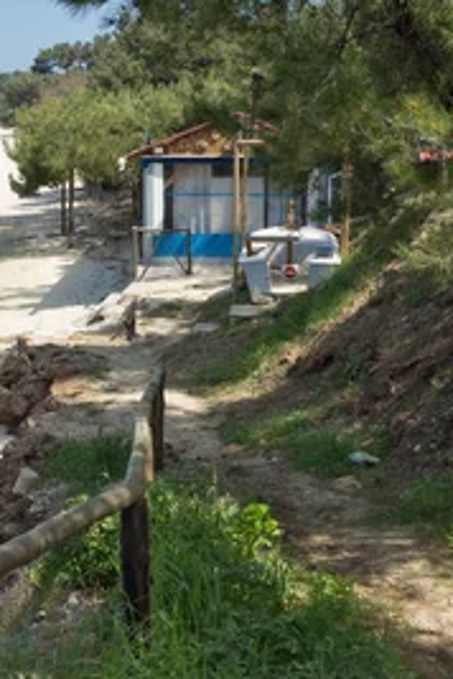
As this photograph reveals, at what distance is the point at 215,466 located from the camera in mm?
8639

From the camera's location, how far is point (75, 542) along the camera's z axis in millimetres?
5510

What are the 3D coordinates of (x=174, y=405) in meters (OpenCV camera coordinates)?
(-0.60, 0.75, 11.96)

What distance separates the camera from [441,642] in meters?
5.03

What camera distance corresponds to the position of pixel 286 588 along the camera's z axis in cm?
499

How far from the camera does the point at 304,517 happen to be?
24.0 ft

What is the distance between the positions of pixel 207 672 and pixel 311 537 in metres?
3.23

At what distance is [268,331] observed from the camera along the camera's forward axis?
1422cm

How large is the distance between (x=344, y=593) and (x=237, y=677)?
1.68m

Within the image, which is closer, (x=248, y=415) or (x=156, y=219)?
(x=248, y=415)

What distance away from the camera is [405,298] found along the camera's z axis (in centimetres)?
1172

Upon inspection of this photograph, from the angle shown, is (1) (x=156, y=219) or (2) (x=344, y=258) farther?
(1) (x=156, y=219)

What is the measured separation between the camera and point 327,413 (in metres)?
10.2

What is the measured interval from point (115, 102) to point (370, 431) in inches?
1230

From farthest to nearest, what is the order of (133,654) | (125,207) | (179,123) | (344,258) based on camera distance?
1. (125,207)
2. (179,123)
3. (344,258)
4. (133,654)

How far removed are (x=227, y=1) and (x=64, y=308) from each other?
19044 mm

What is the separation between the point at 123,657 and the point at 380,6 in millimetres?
3465

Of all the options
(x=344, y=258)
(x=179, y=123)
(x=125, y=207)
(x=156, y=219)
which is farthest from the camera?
(x=125, y=207)

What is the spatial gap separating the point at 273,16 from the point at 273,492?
12.1 ft

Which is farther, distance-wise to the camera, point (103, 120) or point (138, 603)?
point (103, 120)

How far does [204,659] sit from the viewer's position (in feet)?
12.3

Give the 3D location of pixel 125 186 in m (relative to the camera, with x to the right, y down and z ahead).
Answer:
(-4.29, -6.51, 44.09)

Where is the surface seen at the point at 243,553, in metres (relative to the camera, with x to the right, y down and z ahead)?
(0.08, 1.07, 5.27)
